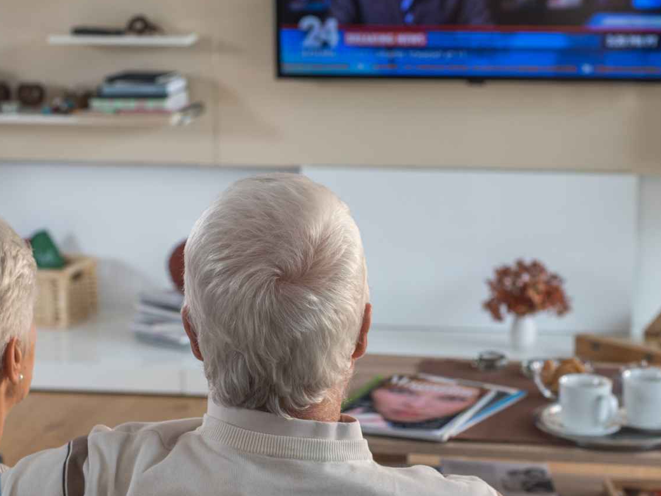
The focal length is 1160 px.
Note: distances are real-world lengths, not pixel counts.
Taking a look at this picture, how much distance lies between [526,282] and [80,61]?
5.94 ft

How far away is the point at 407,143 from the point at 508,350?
32.4 inches

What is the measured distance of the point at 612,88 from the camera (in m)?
3.99

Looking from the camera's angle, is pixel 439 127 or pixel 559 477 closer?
pixel 559 477

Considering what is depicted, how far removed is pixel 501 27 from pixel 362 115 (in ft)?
1.95

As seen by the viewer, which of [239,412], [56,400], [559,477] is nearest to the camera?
[239,412]

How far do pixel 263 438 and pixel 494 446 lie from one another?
1.03 m

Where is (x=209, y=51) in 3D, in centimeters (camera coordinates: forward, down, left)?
(419, -71, 43)

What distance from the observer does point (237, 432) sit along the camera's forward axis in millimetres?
1200

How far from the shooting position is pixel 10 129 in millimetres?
4364

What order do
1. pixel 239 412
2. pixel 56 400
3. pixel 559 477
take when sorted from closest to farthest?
pixel 239 412
pixel 559 477
pixel 56 400

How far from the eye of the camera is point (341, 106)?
416 cm

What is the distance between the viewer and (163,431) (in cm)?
125

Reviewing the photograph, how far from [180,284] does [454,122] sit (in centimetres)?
113

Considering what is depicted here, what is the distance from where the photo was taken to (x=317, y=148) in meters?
4.20

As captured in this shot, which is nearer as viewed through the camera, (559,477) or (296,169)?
(559,477)

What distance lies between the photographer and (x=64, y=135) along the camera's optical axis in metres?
4.34

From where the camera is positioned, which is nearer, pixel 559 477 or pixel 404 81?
pixel 559 477

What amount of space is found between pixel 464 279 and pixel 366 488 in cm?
307

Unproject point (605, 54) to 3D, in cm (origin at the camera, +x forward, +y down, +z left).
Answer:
(386, -65, -92)

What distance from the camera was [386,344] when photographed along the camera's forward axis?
4061 millimetres

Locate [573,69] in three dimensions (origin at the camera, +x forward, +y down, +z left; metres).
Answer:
(3.89, -0.60, -0.82)

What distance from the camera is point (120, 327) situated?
4332mm
